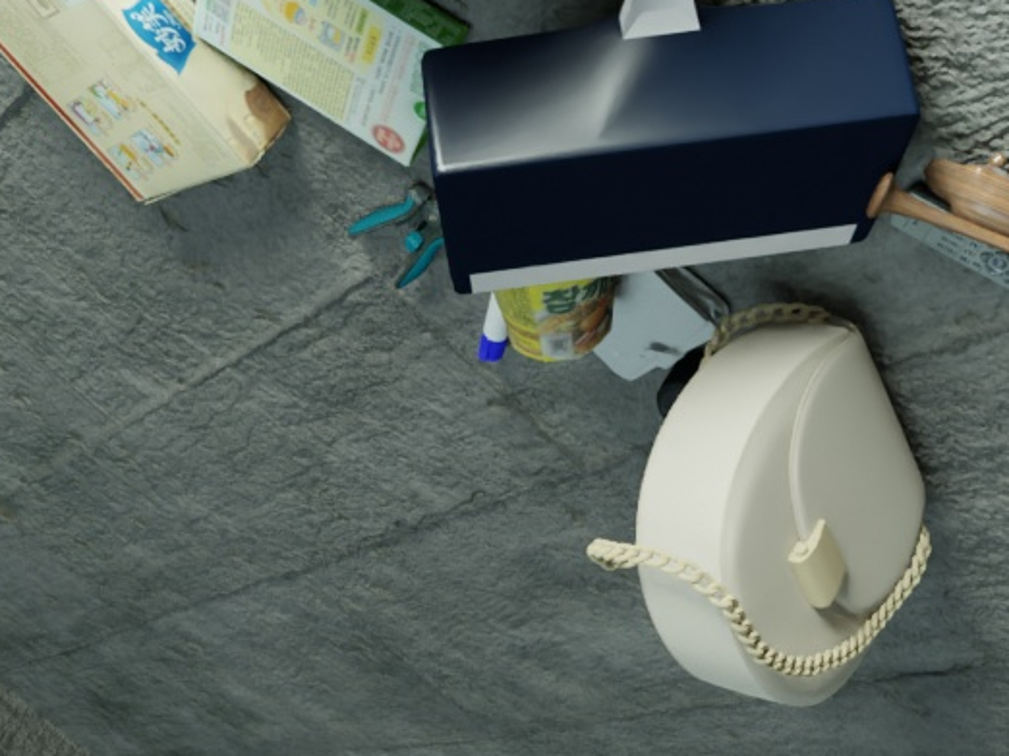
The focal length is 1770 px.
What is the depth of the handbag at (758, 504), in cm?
106.5
